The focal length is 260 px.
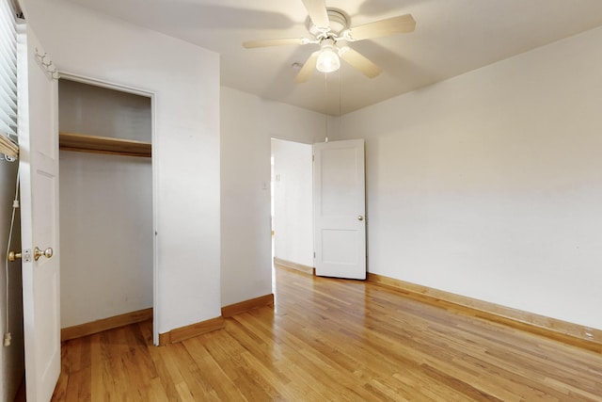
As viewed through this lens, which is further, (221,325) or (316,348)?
(221,325)

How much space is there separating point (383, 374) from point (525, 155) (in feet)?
8.09

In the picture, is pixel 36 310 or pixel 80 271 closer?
pixel 36 310

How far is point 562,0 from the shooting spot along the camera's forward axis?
6.05 ft

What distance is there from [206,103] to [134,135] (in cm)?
81

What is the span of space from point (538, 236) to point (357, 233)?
2.02 meters

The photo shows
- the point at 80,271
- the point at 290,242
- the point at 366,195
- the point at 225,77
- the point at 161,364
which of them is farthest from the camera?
the point at 290,242

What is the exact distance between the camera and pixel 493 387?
1.68 meters

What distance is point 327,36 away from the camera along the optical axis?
184cm

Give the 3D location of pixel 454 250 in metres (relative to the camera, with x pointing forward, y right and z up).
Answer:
(3.04, 1.82, -0.59)

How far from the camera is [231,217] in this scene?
3.06 metres

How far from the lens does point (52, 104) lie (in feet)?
5.39

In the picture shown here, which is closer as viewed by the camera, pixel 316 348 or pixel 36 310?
pixel 36 310

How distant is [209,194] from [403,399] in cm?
217

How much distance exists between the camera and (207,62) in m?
2.44

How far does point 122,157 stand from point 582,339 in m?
4.50

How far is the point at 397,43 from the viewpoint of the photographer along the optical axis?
2320 mm

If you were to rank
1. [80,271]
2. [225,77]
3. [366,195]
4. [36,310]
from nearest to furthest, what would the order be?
[36,310] → [80,271] → [225,77] → [366,195]

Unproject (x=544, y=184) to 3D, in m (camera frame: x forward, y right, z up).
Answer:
(2.45, 2.32, 0.16)

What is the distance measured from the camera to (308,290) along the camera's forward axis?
11.5 feet

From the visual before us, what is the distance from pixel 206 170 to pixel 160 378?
5.44 ft

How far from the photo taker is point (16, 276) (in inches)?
61.4

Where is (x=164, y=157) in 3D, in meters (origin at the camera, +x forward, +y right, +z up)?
(2.21, -1.18, 0.37)
